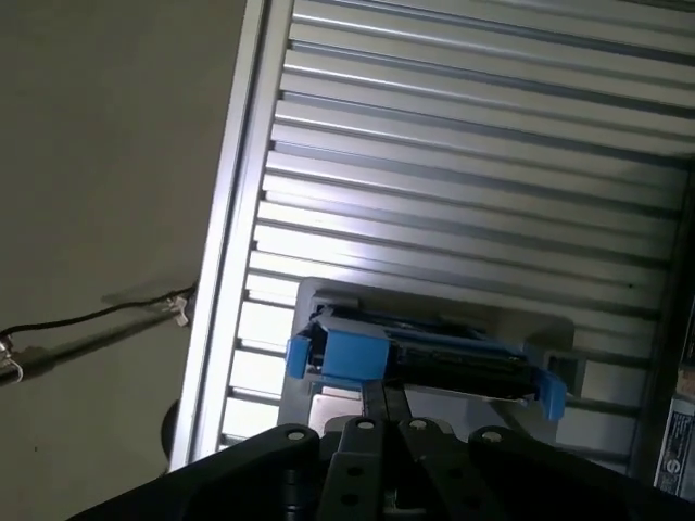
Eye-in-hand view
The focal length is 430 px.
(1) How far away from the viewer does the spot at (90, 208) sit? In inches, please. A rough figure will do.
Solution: That's 45 in.
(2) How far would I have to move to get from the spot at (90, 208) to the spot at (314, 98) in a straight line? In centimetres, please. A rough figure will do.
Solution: It comes to 105 cm.
